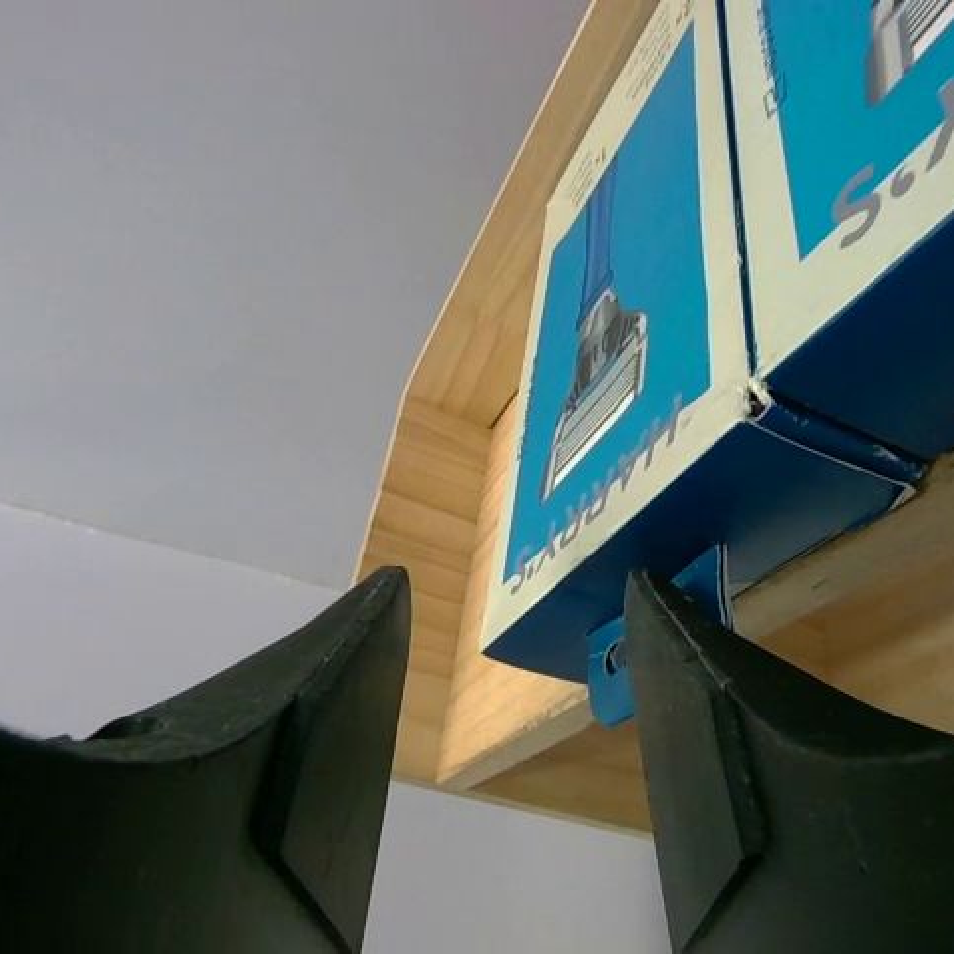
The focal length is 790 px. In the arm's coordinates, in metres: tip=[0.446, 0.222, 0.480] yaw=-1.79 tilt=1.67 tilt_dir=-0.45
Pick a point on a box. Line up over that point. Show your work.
Box: pixel (935, 150)
Going straight down, the gripper lands at: (572, 594)
Error right in the picture ≈ 0.093 m
Error up in the picture ≈ -0.014 m, ignoring height (the point only appears above the landing spot because of the viewpoint)
Picture right, in the arm's axes = (cos(yaw), sin(yaw)) = (cos(-1.79), sin(-1.79)) = (-0.217, -0.976)
Picture up, in the arm's axes = (-sin(yaw), cos(yaw)) = (0.976, -0.217)
Move = error right · picture right + error up · picture up = 0.093 · (-0.217, -0.976) + (-0.014) · (0.976, -0.217) = (-0.034, -0.088) m
New position = tip + move = (0.446, 0.222) + (-0.034, -0.088) = (0.412, 0.134) m
Distance to move = √((-0.034)² + (-0.088)²) = 0.094 m
Lined up already (within 0.02 m)? 0.094 ≥ 0.02, so no
